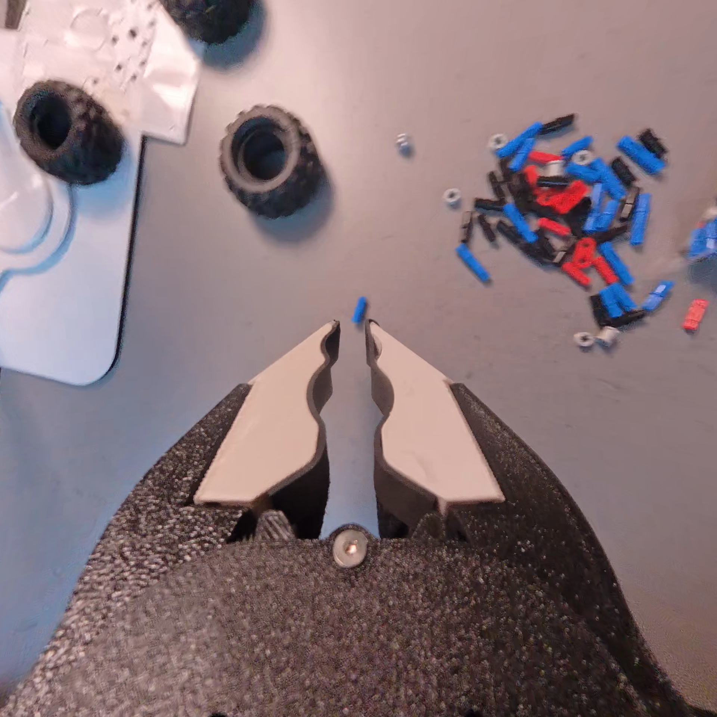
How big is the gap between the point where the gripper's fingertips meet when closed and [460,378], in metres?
0.068

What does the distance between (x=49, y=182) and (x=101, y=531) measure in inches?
9.50

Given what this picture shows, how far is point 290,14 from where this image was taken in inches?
6.97

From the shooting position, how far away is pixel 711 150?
5.86 inches

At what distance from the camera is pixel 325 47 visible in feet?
0.574

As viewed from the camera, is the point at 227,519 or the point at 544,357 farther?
the point at 544,357

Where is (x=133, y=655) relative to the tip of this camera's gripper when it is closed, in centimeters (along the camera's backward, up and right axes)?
(11.2, -5.5, -3.0)

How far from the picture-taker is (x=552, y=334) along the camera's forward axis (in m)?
0.165

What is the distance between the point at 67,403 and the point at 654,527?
37.4 centimetres

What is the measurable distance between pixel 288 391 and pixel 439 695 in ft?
0.236

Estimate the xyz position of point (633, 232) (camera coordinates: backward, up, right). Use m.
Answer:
(-0.153, 0.064, 0.140)

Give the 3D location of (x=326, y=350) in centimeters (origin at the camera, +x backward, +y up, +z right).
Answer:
(-11.9, 0.3, -1.2)

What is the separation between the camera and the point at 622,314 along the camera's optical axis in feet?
0.513

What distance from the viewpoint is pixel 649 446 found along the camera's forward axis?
160 millimetres

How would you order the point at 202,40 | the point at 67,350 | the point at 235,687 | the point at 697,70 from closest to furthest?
the point at 235,687 → the point at 697,70 → the point at 202,40 → the point at 67,350

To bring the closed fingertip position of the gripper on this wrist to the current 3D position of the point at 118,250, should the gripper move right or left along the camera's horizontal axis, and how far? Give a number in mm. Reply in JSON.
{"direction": "left", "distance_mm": 158}

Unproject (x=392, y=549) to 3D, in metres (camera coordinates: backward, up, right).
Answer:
(-0.052, -0.033, 0.006)

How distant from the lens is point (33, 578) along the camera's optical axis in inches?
8.89

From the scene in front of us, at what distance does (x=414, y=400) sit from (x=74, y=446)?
258mm

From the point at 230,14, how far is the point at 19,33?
0.153 meters

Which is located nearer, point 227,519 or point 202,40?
point 227,519

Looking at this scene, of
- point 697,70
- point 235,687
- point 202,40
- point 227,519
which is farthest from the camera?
point 202,40

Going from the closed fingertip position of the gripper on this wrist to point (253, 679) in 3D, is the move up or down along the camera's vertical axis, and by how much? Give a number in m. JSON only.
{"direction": "down", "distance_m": 0.056}

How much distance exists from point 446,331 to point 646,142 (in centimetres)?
13.3

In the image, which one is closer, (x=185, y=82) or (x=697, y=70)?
(x=697, y=70)

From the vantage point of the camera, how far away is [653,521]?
0.528 ft

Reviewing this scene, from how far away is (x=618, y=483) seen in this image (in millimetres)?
163
